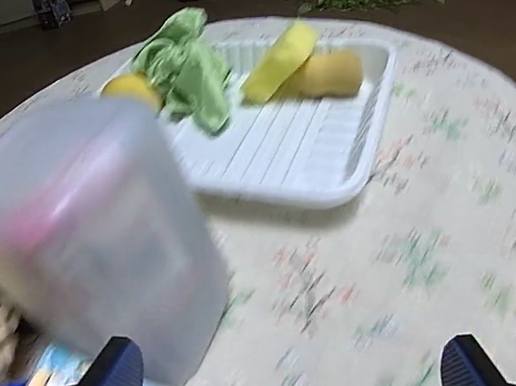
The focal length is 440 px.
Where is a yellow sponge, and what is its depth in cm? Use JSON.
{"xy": [282, 62], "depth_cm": 33.0}
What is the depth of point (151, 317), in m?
0.183
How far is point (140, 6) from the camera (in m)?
2.005
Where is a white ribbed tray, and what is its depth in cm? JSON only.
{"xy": [333, 156], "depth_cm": 30.9}
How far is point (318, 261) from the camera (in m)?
0.254
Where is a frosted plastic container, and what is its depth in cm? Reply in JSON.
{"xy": [87, 228], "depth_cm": 14.6}
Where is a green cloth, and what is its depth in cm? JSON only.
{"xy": [188, 69], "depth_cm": 35.0}
